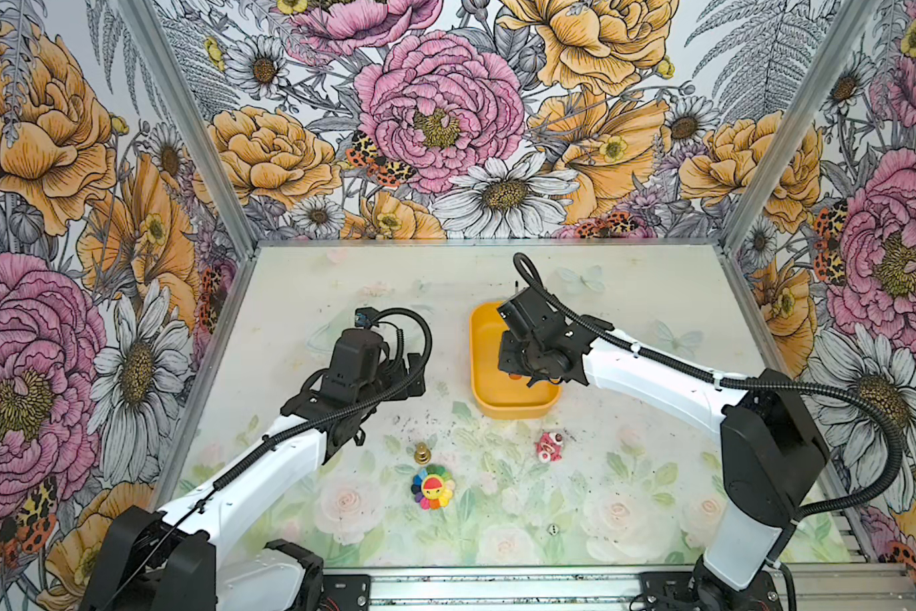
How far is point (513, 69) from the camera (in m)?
0.952
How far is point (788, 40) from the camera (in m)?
0.912
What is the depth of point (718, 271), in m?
1.209
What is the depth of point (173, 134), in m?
0.976
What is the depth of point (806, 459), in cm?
49.3
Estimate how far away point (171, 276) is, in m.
0.966
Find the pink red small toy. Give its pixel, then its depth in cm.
(548, 446), 86.4 cm
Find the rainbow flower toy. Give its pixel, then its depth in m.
(432, 485), 0.851 m
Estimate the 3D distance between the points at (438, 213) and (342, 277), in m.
0.271
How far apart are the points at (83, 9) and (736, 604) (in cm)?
122.8
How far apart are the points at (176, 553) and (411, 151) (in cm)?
84.9
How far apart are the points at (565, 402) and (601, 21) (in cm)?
69.2
